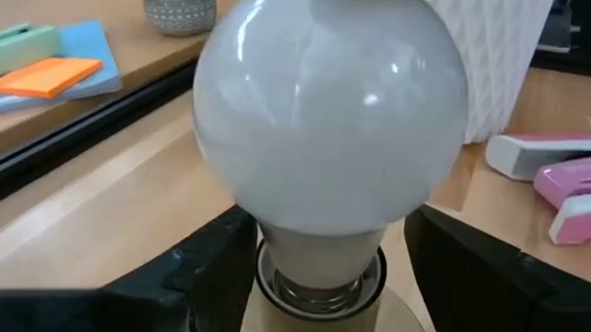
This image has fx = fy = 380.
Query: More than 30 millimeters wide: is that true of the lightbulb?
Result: Yes
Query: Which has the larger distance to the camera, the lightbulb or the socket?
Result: The socket
